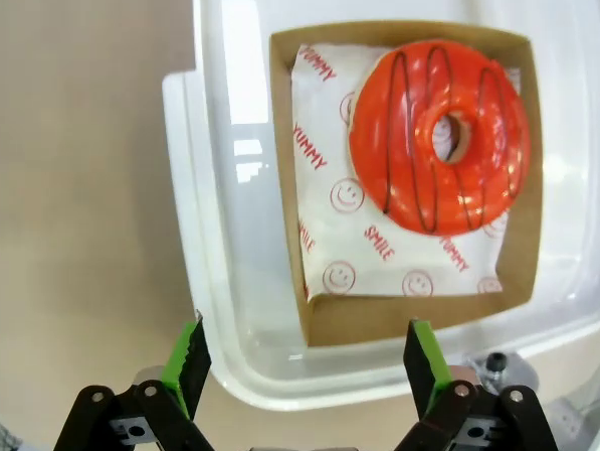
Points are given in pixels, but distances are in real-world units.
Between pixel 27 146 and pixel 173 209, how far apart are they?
105 mm

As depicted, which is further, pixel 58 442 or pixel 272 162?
pixel 272 162

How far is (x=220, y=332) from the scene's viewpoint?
0.183m

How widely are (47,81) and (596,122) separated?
0.353 m

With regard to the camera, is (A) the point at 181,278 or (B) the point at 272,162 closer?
(B) the point at 272,162

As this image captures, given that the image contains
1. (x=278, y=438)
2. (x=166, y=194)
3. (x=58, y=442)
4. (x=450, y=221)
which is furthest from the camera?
(x=278, y=438)

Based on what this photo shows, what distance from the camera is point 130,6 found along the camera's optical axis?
158 millimetres

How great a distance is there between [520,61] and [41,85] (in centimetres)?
26.4

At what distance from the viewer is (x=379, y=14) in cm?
16.2

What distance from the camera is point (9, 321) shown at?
0.657ft

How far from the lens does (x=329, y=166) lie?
0.575 feet

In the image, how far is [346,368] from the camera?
0.646 ft

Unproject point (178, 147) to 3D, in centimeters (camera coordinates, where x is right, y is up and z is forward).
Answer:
(-5.4, 3.5, 15.4)

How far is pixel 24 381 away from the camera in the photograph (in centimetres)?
21.4

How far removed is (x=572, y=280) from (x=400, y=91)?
199mm

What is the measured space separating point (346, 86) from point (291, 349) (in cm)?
14.5

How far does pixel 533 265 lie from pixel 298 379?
0.148 meters

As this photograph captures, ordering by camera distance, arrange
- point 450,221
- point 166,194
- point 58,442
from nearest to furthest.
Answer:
point 58,442
point 450,221
point 166,194

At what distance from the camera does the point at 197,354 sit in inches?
4.76

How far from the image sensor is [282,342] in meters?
0.198

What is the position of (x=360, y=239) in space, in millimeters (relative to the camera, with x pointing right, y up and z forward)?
(31, -7, 187)

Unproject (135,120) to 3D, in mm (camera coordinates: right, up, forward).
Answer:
(-88, 56, 175)
